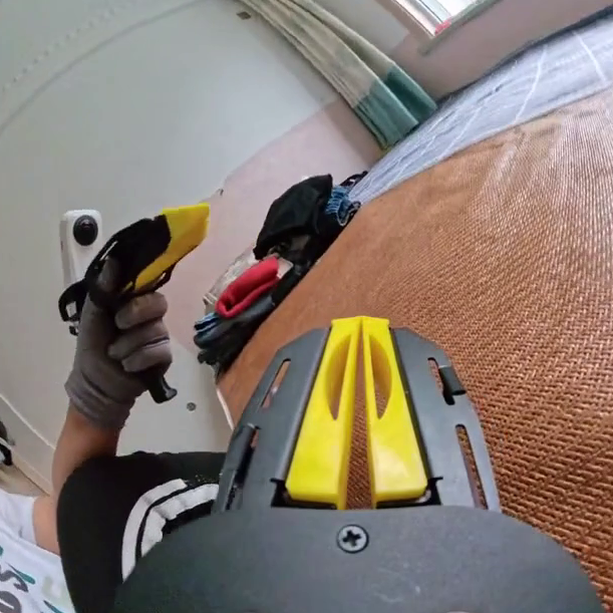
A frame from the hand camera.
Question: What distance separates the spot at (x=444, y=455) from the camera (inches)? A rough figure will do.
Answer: about 2 inches

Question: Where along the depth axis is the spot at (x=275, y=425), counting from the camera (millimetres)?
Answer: about 74 millimetres

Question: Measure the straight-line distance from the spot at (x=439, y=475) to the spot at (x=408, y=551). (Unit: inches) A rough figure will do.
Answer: about 1 inch

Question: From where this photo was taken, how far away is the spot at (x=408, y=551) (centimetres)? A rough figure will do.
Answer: about 4 centimetres

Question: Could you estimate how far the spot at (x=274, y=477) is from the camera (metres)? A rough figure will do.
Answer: about 0.06 metres

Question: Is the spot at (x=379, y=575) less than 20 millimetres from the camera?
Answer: no

